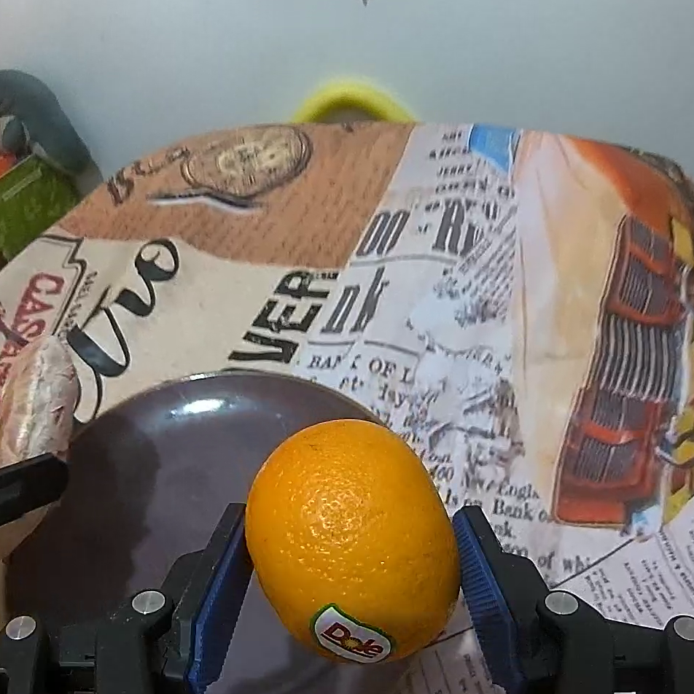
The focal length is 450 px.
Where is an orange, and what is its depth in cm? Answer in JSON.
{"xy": [349, 533], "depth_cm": 8.9}
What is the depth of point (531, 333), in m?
0.227
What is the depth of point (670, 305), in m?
0.230
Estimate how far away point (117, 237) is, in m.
0.352
